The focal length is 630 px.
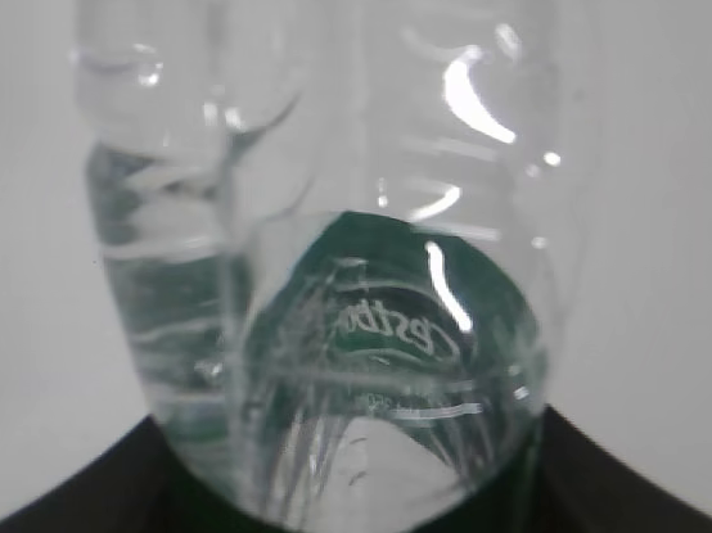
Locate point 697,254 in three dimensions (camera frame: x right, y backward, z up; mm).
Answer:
(147, -274, 5)

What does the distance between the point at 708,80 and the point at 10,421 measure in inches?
12.33

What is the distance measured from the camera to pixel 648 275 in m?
0.276

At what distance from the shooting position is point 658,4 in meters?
0.281

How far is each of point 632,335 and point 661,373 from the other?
0.019 meters

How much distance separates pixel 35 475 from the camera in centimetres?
24.3

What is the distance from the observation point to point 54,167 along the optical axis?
0.818 feet

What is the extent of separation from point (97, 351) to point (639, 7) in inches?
11.09

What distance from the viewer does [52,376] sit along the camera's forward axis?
0.812 ft

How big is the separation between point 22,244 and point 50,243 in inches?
0.57

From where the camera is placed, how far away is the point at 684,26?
0.913 ft

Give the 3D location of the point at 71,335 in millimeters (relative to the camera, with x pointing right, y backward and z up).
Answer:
(-115, -257, -28)

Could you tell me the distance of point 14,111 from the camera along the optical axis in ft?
0.746

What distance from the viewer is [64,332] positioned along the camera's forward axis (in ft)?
0.829

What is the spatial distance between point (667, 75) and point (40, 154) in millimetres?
264

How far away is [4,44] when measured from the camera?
8.62 inches

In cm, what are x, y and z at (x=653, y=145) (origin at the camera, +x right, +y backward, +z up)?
(13.0, -27.7, 5.3)
